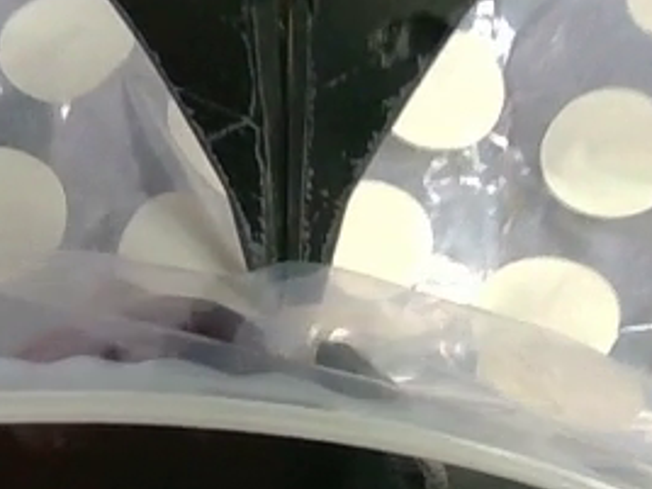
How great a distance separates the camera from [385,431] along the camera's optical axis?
0.338ft

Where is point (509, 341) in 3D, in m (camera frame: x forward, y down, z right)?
(0.205, 0.020, 0.037)

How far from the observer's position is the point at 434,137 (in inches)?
8.92

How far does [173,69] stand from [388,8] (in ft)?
0.10

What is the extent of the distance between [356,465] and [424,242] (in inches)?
3.93

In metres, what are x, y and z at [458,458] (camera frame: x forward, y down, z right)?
(0.101, 0.022, 0.013)

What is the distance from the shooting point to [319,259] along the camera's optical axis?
15.8 centimetres

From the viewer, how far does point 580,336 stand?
210mm

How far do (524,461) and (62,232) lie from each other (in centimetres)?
12.6

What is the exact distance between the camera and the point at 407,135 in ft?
0.74

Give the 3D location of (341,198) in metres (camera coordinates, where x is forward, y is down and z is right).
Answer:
(0.142, -0.007, 0.002)

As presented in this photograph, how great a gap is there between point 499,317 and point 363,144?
3.39 inches

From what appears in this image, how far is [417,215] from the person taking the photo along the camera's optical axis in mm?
217

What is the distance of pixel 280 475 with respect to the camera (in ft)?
0.39

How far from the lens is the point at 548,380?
20.3cm

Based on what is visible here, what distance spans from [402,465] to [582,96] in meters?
0.16

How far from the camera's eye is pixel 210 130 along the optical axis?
0.13 metres
